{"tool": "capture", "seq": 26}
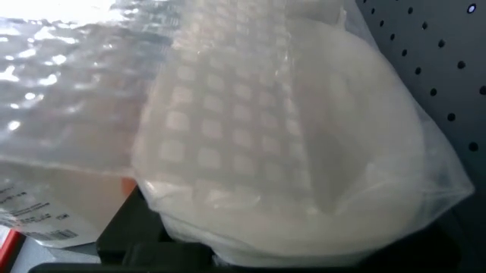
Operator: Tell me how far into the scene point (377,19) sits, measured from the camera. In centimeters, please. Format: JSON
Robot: {"value_cm": 27.4}
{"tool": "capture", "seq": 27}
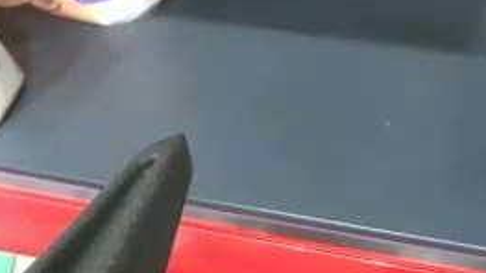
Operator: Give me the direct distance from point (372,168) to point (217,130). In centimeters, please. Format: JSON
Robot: {"value_cm": 8.6}
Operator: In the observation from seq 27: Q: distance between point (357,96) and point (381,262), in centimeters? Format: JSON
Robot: {"value_cm": 10.2}
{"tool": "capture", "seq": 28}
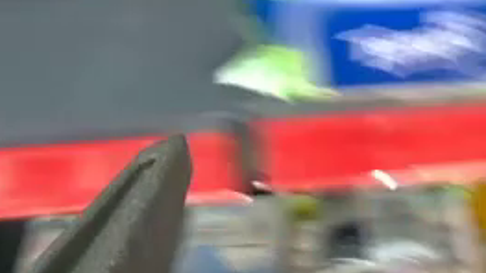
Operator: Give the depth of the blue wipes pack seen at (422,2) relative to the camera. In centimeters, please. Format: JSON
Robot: {"value_cm": 25.6}
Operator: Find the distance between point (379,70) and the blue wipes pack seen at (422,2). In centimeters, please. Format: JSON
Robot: {"value_cm": 4.3}
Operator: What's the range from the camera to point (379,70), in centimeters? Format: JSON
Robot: {"value_cm": 28.8}
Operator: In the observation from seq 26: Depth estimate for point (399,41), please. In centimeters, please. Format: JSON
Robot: {"value_cm": 24.0}
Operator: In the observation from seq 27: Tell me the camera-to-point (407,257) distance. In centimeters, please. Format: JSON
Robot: {"value_cm": 25.4}
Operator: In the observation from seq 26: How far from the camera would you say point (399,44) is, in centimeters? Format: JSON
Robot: {"value_cm": 24.0}
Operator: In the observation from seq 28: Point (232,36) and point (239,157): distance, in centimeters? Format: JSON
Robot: {"value_cm": 8.9}
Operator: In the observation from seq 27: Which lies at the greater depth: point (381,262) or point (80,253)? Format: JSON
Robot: {"value": "point (381,262)"}
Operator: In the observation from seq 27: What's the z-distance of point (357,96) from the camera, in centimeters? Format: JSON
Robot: {"value_cm": 32.4}
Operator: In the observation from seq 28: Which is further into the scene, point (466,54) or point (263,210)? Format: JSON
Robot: {"value": "point (263,210)"}
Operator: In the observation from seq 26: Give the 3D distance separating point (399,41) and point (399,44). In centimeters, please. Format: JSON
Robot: {"value_cm": 0.4}
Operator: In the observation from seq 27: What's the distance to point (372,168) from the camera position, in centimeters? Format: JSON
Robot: {"value_cm": 28.6}
